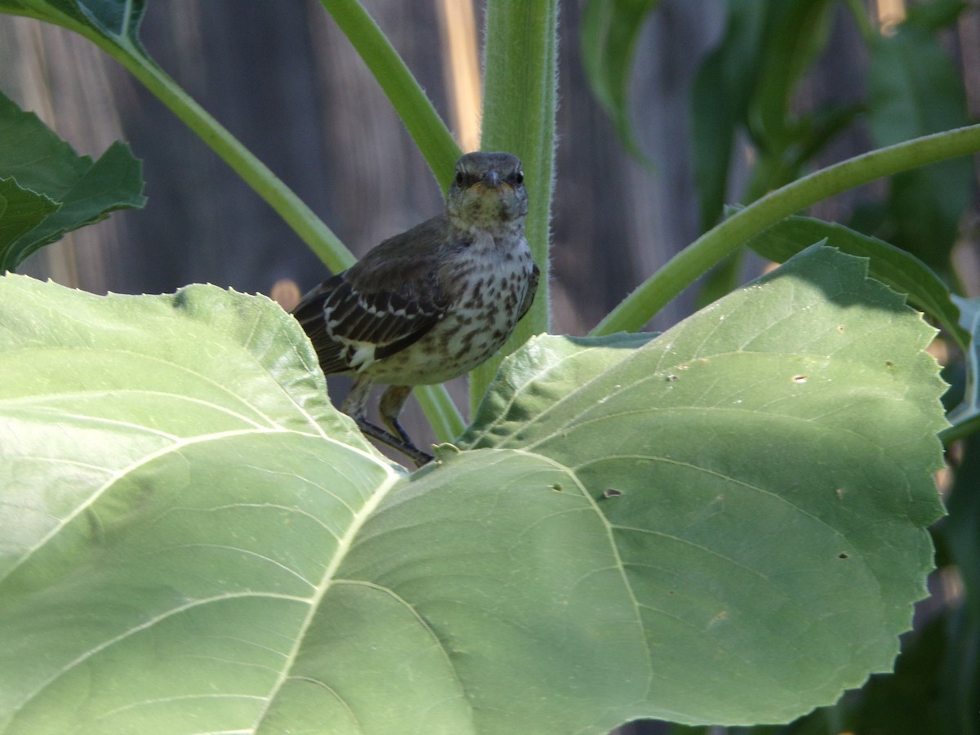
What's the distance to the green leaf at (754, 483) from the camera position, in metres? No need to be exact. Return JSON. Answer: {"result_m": 0.56}
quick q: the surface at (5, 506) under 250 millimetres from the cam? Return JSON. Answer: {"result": false}
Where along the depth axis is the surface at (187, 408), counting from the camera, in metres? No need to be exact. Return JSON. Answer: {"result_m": 0.58}
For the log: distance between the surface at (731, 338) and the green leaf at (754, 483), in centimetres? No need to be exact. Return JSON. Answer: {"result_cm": 6}
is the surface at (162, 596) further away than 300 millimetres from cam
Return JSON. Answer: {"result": true}
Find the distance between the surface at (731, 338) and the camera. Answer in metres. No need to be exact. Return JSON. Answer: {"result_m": 0.60}
